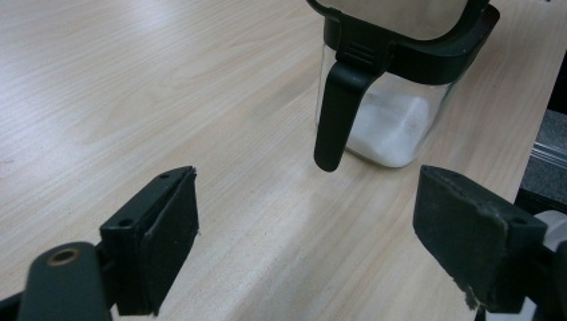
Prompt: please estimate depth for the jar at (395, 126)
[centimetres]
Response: 16.3 cm

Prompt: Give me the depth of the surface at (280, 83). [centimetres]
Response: 24.6 cm

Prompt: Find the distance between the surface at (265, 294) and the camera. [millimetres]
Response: 138 mm

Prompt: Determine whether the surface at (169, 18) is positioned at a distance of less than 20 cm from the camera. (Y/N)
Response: N

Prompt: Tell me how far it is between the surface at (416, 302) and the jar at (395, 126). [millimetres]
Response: 91 mm

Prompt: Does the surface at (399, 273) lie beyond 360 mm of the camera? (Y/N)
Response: N

